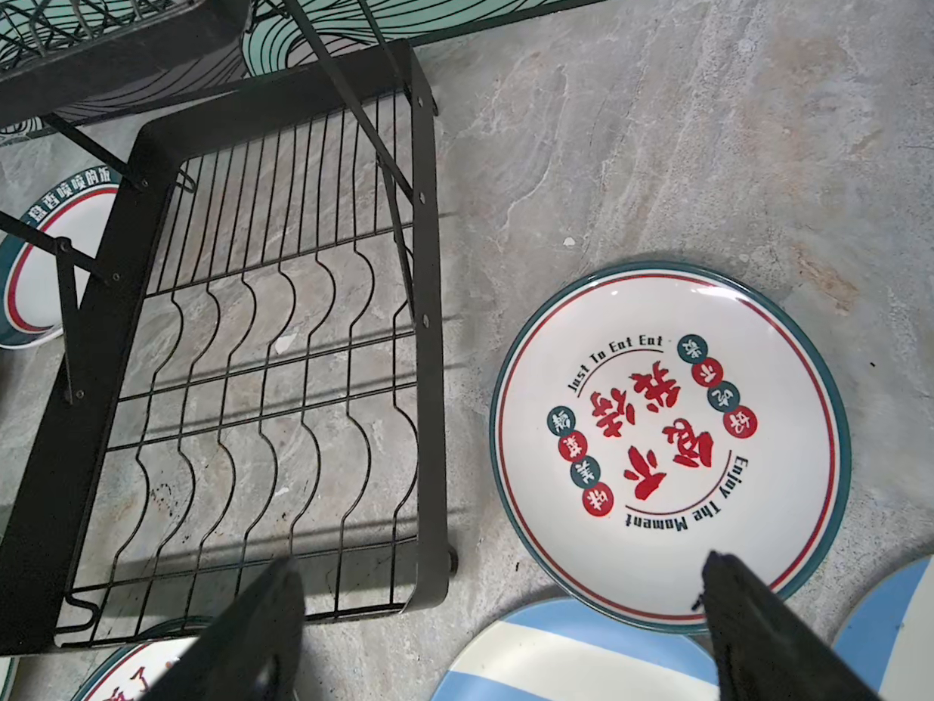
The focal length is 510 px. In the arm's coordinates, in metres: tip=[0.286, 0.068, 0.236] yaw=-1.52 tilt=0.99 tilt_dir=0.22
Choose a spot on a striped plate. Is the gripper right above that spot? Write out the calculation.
Striped plate: pixel (562, 678)
Spot straight below the gripper: (591, 592)
Gap right in the picture ≈ -0.019 m
Gap up in the picture ≈ -0.039 m
Picture right, in the arm's axes = (cos(yaw), sin(yaw)) = (cos(-1.52), sin(-1.52)) = (0.051, -0.999)
Picture up, in the arm's axes = (-sin(yaw), cos(yaw)) = (0.999, 0.051)
Move = gap right * picture right + gap up * picture up = -0.019 * (0.051, -0.999) + (-0.039) * (0.999, 0.051) = (-0.040, 0.017) m
Goal = tip + move = (0.286, 0.068) + (-0.040, 0.017) = (0.246, 0.085) m
Distance to move = sqrt((-0.040)^2 + 0.017^2) = 0.043 m
Lined up (within 0.02 m)? 0.043 >= 0.02, so no
